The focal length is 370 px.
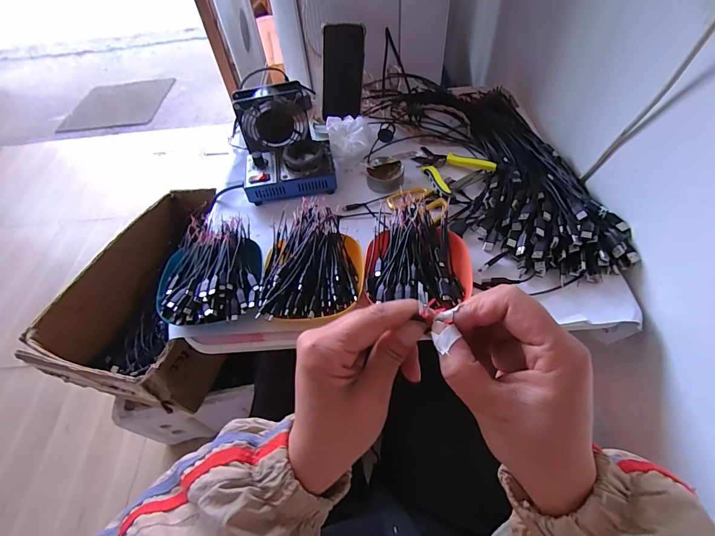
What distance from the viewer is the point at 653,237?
43.8 centimetres

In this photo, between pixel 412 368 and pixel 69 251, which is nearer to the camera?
pixel 412 368

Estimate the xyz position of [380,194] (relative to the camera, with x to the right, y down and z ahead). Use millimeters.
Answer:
(39, -125, 622)

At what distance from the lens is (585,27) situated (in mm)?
538

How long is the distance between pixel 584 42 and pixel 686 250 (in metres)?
0.350

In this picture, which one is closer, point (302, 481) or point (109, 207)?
point (302, 481)

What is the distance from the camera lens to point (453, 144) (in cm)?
66.7

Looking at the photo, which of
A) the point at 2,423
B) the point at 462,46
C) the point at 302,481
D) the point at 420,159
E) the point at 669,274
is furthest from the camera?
the point at 462,46

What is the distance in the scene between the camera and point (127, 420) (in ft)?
2.384

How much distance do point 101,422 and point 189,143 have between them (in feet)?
3.841

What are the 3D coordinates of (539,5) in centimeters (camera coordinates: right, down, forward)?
(32.5, -46.8, 65.2)

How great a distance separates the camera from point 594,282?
0.474 meters

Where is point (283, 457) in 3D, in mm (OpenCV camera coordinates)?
(-47, 121, 234)

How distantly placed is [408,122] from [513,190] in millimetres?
251

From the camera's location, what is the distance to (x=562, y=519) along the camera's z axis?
7.84 inches

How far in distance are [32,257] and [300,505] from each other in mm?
1484

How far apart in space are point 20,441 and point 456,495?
3.515 feet

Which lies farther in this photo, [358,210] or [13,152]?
[13,152]

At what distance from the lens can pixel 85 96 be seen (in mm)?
1953

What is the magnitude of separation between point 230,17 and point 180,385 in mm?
1321

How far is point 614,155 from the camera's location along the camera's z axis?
0.489 metres

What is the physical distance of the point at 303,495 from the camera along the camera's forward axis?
0.225 m

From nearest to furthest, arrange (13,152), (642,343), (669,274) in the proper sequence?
(669,274), (642,343), (13,152)
